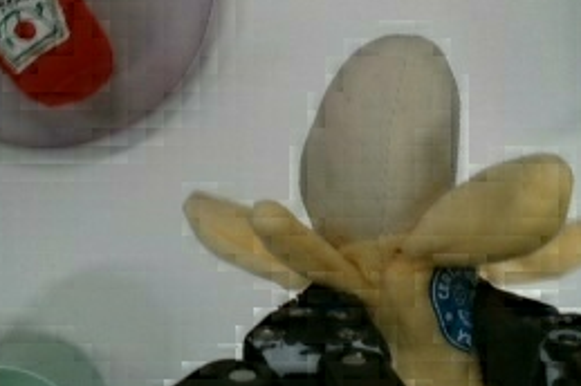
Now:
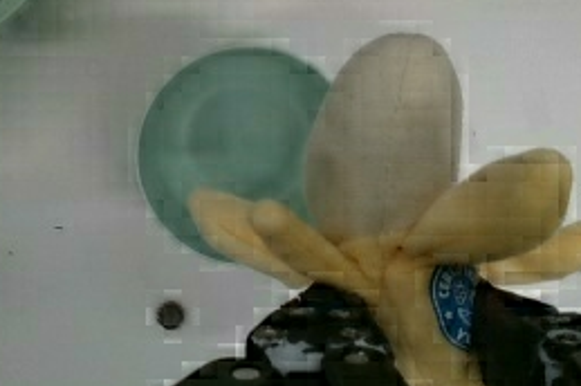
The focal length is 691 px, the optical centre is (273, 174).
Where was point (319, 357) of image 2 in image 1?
on the gripper
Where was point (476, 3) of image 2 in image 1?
out of view
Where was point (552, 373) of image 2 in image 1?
on the gripper
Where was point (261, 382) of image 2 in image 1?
on the gripper
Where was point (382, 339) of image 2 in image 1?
on the gripper
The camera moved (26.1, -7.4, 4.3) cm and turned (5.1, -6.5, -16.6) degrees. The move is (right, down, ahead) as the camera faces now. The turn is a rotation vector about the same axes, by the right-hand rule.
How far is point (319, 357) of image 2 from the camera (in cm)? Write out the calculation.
In image 1: it moves with the camera, so can't triangulate
Depth ≈ 11.4 cm
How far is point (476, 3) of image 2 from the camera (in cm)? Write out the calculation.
In image 1: out of view, so can't triangulate
Depth ≈ 44.9 cm
